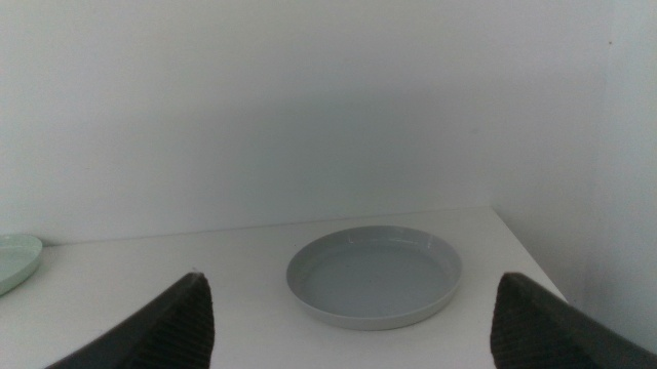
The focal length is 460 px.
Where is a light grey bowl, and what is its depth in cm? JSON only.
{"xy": [375, 274], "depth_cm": 51.1}
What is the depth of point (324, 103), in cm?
59.9
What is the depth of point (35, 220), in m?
0.663
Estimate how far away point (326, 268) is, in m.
0.532
